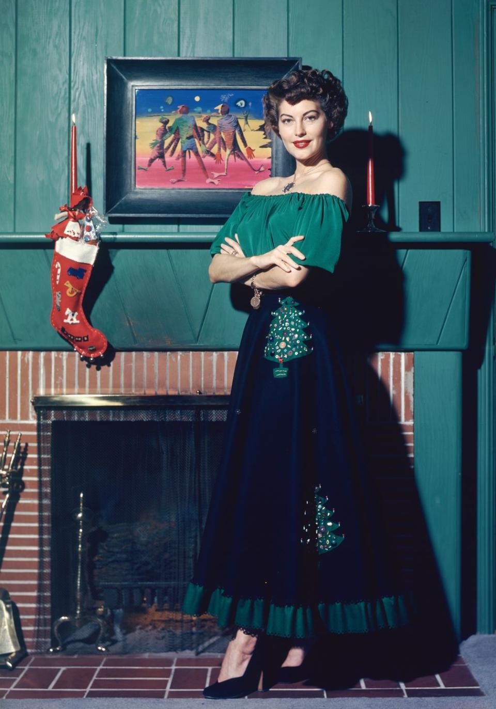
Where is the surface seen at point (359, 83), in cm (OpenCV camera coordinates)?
(37, -91, 245)

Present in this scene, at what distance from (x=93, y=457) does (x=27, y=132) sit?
3.63 ft

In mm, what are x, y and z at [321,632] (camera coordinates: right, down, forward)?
(195, 737, 1941)

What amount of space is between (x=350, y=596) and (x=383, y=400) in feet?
2.37

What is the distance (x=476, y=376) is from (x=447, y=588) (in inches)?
28.3

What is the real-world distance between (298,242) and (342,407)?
1.51 ft

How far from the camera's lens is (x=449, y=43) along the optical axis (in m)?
2.45

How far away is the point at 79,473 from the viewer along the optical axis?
2426mm

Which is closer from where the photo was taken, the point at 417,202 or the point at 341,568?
the point at 341,568

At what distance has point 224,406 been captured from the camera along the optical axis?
240 centimetres

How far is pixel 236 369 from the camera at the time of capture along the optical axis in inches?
81.9

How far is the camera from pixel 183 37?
8.04ft

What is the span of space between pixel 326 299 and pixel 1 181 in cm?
119

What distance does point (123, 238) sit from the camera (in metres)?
2.31

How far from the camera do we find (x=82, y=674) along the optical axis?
7.30ft

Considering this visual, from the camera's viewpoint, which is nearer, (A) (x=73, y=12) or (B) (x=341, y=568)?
(B) (x=341, y=568)

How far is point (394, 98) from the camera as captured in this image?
2.46m

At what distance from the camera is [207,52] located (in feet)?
8.03

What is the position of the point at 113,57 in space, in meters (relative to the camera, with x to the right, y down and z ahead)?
(-0.44, -0.98, 2.41)

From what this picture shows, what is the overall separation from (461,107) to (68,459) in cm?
176
